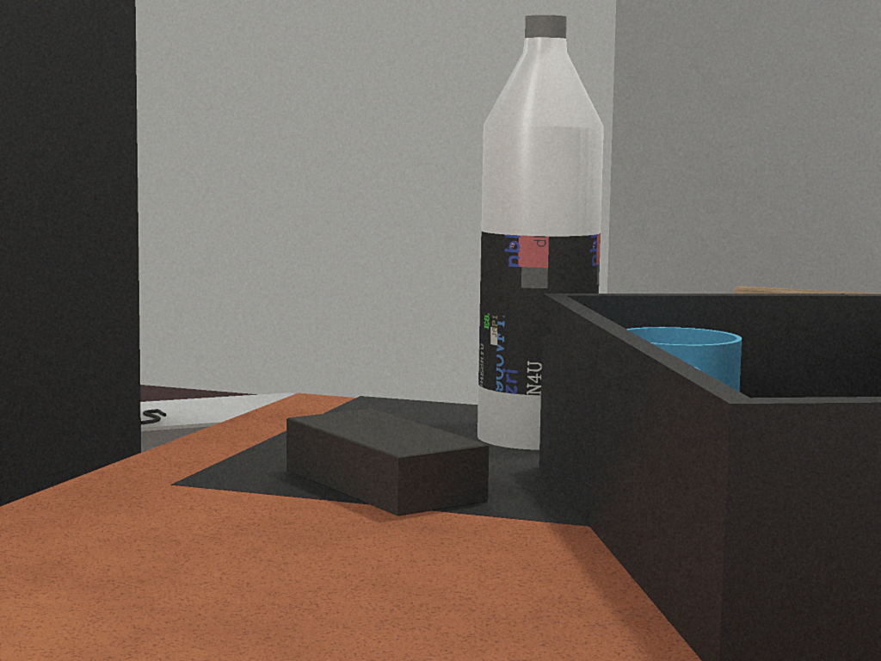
distance from camera to the box at <388, 460>?
I'd say 89.6 centimetres.
Can you estimate how far pixel <763, 280> is from the bottle at <533, 225>?
About 424.7 centimetres.
how much further back is the bottle at <533, 225> compared to pixel <272, 584>
Around 30.1 centimetres, I think.
